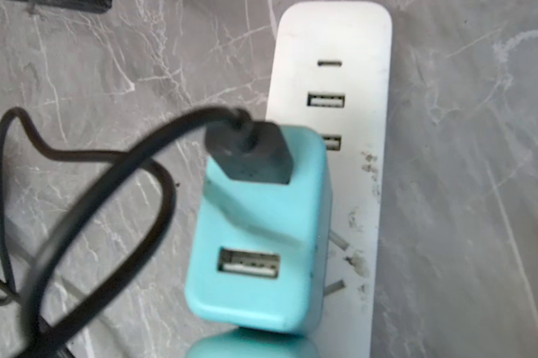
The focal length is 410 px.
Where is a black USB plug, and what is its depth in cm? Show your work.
Pixel: (250, 150)
Endpoints: (205, 143), (289, 150)
Size in the image = √((289 - 205)² + (150 - 143)²) = 84 px
Actual size ≈ 1.6 cm
Distance from the camera = focal length · actual size / size in the image = 410 · 1.6 / 84 = 7.8 cm
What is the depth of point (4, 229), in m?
0.17
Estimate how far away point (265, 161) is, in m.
0.08
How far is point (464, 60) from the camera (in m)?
0.16
